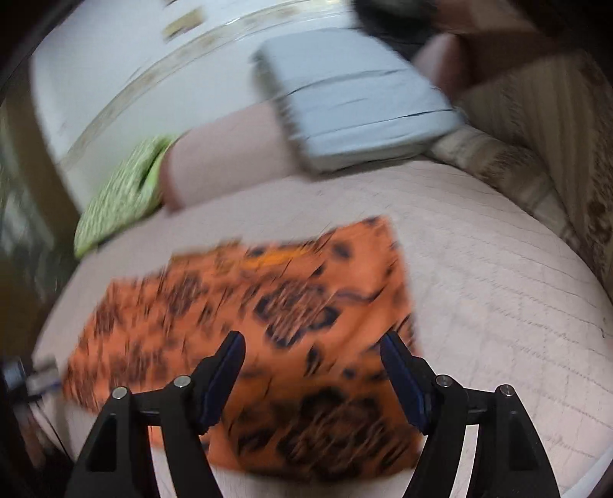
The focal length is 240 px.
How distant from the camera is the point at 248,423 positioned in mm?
142

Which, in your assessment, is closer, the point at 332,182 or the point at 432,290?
the point at 432,290

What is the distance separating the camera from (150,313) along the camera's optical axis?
0.838 ft

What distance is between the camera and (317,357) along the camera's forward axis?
17.3 cm

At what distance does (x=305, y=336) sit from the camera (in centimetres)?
19.0

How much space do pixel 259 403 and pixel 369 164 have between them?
0.51 m

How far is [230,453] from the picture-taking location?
0.12 meters

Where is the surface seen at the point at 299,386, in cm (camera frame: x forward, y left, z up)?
(16.0, 0.9, -8.9)

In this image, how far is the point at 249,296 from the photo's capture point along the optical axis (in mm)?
243

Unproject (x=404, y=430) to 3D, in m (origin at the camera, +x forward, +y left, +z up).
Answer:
(0.118, -0.060, -0.105)

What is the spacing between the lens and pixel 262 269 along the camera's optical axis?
0.27 meters

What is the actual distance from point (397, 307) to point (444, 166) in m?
0.41

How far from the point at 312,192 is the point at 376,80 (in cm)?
30.1

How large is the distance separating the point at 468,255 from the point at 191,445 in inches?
11.38

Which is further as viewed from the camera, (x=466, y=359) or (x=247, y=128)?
(x=247, y=128)

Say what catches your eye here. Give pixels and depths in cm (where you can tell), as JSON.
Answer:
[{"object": "grey-blue cushion", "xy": [356, 100], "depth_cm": 38.6}, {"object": "patterned sofa", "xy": [536, 145]}, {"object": "garment", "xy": [267, 318], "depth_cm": 21.5}]

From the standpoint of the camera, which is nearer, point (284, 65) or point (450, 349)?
point (450, 349)

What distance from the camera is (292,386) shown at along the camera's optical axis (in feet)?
0.53
